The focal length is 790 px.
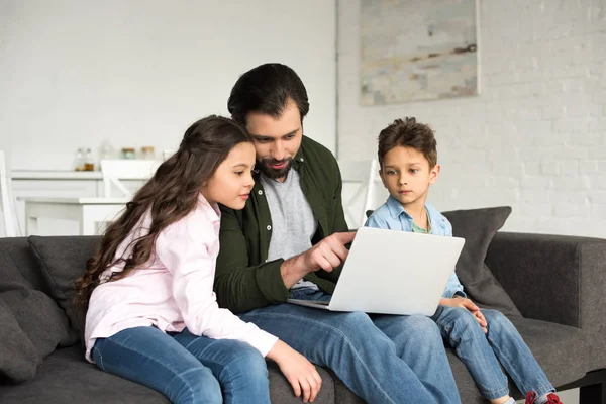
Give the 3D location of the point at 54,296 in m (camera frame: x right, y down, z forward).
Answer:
(-0.66, 0.25, 2.09)

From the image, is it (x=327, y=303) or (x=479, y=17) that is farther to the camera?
(x=479, y=17)

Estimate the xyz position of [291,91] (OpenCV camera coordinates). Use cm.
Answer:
(-3, -29, 206)

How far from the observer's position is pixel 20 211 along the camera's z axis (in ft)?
16.1

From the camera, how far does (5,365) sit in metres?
1.58

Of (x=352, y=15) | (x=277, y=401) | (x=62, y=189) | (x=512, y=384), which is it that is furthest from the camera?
(x=352, y=15)

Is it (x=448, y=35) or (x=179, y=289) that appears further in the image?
(x=448, y=35)

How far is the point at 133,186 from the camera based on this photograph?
5027 millimetres

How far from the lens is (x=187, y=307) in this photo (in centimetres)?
174

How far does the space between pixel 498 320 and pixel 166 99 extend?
397cm

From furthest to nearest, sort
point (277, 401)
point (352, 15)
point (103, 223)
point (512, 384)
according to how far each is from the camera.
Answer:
point (352, 15)
point (103, 223)
point (512, 384)
point (277, 401)

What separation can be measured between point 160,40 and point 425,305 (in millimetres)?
4138

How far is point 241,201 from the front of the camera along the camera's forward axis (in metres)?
1.96

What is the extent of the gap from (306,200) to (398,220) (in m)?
0.31

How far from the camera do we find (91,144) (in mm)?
5305

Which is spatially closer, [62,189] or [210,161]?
[210,161]

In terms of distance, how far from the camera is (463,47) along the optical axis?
5.42 m

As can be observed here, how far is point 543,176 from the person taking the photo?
4855mm

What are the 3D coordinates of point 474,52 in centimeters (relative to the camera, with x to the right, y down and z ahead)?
(117, -102, 535)

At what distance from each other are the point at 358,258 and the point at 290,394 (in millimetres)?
348

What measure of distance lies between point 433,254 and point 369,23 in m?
4.53

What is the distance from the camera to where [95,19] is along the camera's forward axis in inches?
210

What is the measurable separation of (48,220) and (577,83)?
340 centimetres
